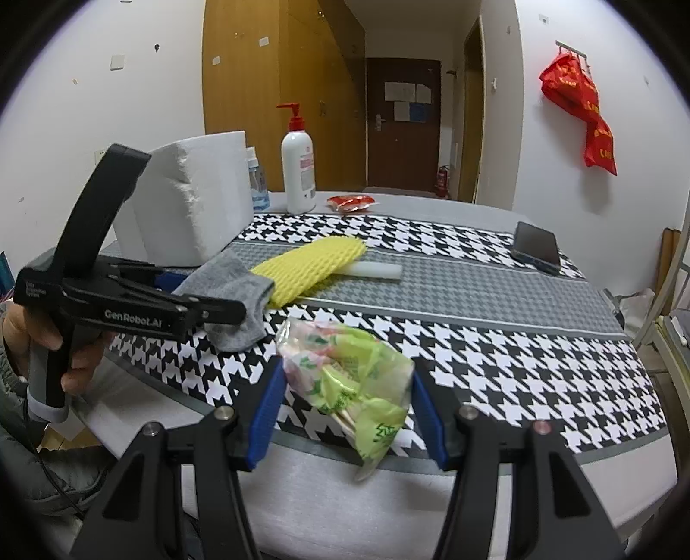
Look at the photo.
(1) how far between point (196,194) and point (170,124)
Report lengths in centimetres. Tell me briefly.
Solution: About 142.0 cm, straight-line.
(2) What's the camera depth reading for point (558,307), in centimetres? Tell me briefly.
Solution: Point (558,307) sits about 21.1 cm away.
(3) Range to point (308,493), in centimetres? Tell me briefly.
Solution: Approximately 10.2 cm.
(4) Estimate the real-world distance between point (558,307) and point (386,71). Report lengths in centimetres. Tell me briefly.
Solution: Around 391.7 cm.
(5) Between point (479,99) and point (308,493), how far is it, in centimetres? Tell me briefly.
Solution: Just about 288.0 cm.
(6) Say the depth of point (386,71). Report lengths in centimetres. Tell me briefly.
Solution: That's 263.7 cm.
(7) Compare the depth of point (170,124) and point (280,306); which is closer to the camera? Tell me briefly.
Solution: It looks like point (280,306) is nearer.
